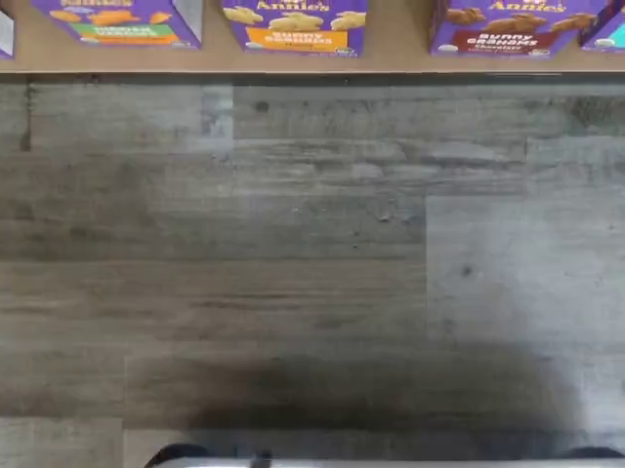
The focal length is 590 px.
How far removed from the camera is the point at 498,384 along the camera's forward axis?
0.745m

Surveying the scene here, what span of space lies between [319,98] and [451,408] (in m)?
0.427

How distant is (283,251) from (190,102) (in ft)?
0.740

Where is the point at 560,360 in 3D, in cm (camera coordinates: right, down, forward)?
(30.0, 14.5, 74.3)

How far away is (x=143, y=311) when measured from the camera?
76.0cm

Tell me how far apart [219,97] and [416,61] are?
25.4 centimetres

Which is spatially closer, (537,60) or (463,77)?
(537,60)

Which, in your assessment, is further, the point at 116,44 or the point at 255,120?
the point at 255,120

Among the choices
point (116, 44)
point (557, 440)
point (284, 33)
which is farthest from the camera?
point (557, 440)

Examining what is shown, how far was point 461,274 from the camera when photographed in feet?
2.453

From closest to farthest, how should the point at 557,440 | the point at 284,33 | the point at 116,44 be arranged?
the point at 284,33 < the point at 116,44 < the point at 557,440

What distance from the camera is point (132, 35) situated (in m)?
0.644

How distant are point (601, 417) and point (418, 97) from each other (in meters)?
0.463

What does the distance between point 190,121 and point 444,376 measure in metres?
0.460

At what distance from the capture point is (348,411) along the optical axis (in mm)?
750

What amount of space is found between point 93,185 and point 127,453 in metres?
0.347

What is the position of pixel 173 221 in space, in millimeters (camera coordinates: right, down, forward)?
(-190, -30, 760)

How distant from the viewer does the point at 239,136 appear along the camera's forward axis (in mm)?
758

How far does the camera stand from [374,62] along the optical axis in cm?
68.4

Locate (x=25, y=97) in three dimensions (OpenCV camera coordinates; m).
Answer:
(-0.382, -0.191, 0.767)

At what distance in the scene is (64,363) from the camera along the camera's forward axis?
76.3 centimetres

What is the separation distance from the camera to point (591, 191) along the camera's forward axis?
0.743m

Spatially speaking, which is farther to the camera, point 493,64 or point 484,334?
point 484,334
